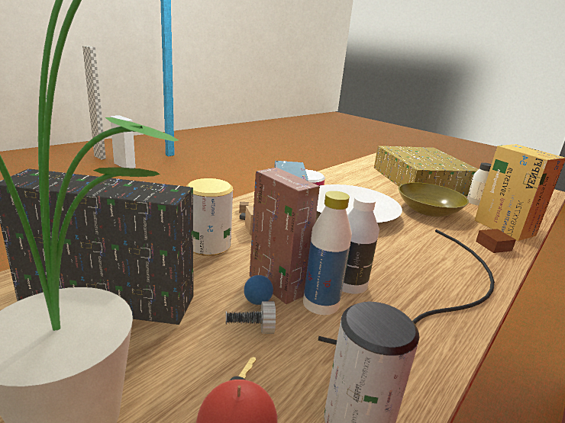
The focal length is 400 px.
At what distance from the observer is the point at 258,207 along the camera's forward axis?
1.793ft

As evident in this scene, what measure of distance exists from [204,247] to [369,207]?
0.269m

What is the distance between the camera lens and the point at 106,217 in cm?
43.9

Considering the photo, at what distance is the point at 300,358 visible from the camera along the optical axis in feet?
1.496

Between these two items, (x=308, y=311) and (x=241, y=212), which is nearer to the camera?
(x=308, y=311)

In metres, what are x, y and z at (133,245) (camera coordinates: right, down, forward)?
(-0.168, 0.039, 0.450)

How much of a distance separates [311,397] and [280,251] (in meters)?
0.186

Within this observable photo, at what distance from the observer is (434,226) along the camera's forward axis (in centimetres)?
83.0

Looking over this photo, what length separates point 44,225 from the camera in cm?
28.5

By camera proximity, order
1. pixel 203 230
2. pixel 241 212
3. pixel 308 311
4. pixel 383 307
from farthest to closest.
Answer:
pixel 241 212, pixel 203 230, pixel 308 311, pixel 383 307

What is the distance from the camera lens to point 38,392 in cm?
27.8

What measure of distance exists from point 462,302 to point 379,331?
1.058 feet

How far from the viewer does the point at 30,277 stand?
18.92 inches

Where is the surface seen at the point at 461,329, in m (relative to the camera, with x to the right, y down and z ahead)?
(0.239, 0.158, 0.528)

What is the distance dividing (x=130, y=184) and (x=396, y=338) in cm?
33.9

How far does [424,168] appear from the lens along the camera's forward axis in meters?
0.986

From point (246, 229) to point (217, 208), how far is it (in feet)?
0.461

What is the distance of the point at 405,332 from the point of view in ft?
1.070

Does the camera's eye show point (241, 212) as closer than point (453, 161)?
Yes

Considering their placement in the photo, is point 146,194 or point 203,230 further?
point 203,230

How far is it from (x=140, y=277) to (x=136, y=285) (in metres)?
0.013

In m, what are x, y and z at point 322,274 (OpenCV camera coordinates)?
(0.051, 0.081, 0.508)

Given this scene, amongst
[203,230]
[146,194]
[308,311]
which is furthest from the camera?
[203,230]
